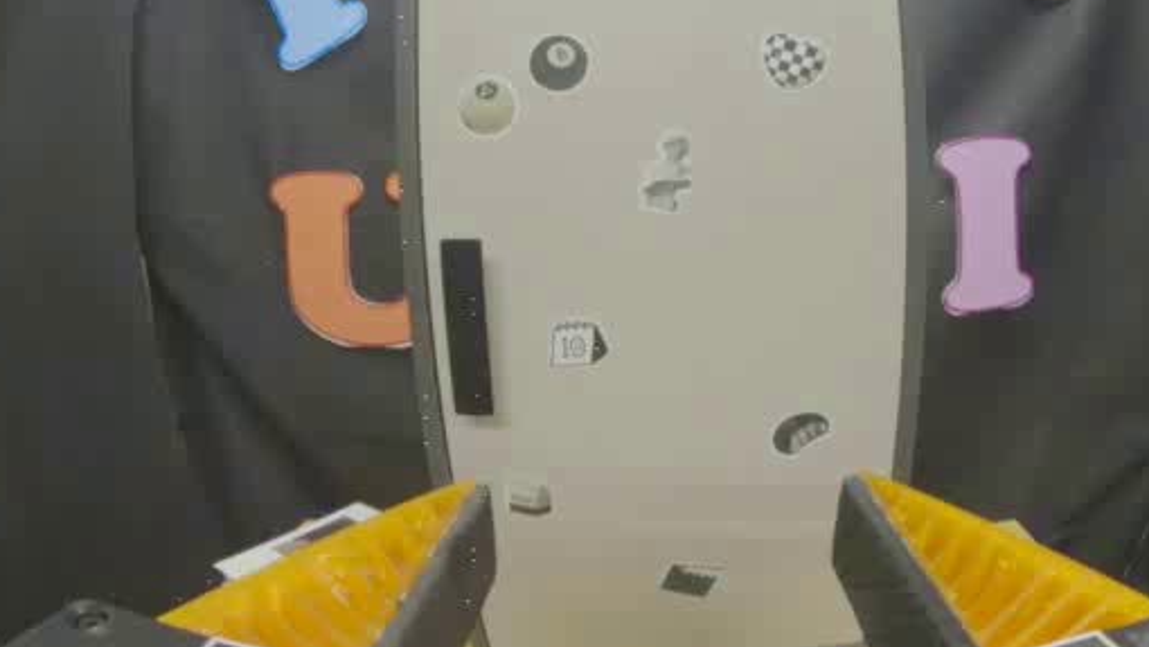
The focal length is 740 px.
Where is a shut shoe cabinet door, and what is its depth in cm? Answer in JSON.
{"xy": [665, 242], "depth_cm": 53.0}
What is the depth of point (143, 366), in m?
1.022
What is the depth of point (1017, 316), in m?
1.108
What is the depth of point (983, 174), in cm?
108.0
